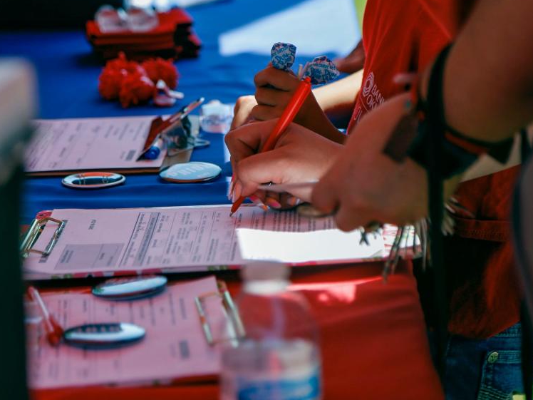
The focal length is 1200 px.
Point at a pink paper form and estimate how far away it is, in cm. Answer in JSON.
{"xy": [137, 359], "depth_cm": 78.0}
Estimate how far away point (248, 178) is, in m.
0.959
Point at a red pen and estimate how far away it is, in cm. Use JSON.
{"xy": [282, 124], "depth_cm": 98.3}
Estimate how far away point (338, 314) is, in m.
0.843
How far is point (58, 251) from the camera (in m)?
0.910
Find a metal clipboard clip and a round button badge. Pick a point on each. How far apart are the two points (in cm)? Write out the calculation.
Metal clipboard clip: pixel (229, 318), depth ≈ 81.9 cm
Round button badge: pixel (92, 180), depth ≈ 107.9 cm
Offset in the image plane ≈ 16.0 cm
Depth offset = 107.9 - 81.9 = 26.0 cm
Distance = sqrt(offset in the image plane^2 + depth offset^2) = sqrt(16.0^2 + 26.0^2) = 30.5 cm
